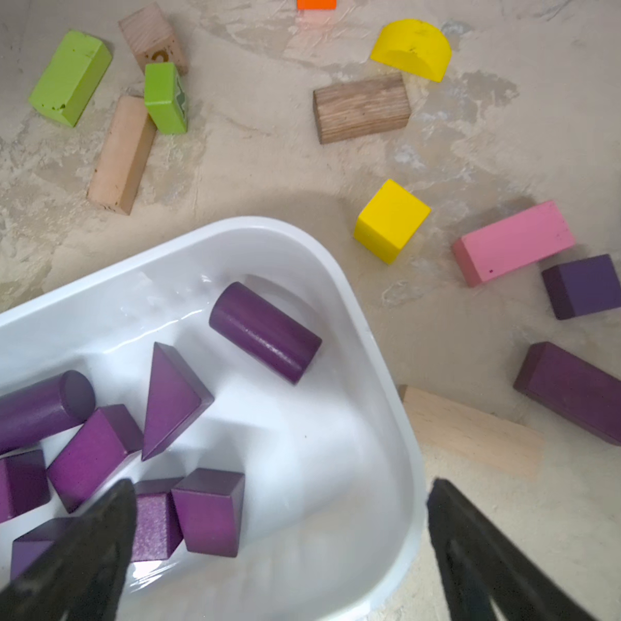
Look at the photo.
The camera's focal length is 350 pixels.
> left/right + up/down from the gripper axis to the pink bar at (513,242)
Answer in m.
Right: 0.137 meters and up: 0.027 meters
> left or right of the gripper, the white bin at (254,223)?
Left
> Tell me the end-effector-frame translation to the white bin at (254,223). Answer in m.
Left: 0.015 meters, up: 0.047 meters and forward: 0.105 meters
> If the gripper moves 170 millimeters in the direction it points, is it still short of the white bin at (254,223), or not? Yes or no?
No
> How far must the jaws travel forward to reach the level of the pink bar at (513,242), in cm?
14.3 centimeters
